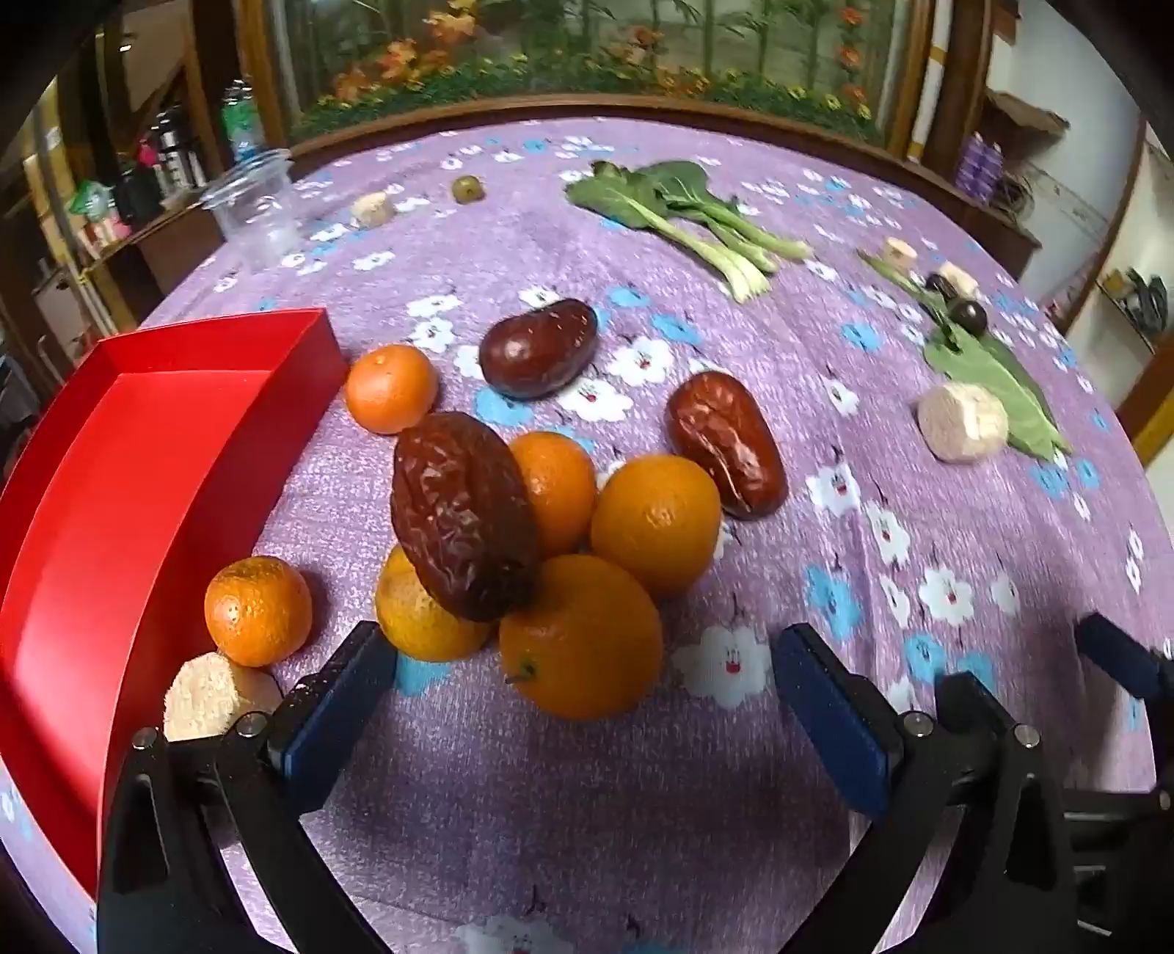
When the purple flowered cloth located at <478, 823> is the comparison point, does the wrinkled dried red date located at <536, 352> sit closer to the camera or farther from it?

farther

How must the dark rough fruit located at <462, 518> translate in the camera frame (left/right, up/down, forward/back) to arrive where the wrinkled dried red date located at <536, 352> is? Use mm. Count right and down and forward as positive.

(4, -51, 69)

To get to the dark rough fruit located at <462, 518>, does the purple flowered cloth located at <478, 823> need to travel up or down in the frame?

up

